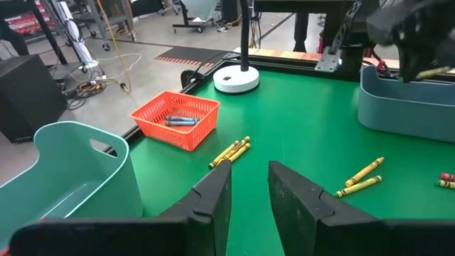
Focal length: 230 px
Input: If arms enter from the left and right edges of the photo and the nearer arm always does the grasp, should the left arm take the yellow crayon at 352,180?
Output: no
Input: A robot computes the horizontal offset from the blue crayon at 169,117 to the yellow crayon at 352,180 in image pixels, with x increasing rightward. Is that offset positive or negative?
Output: positive
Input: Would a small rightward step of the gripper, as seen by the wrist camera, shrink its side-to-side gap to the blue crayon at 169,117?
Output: no
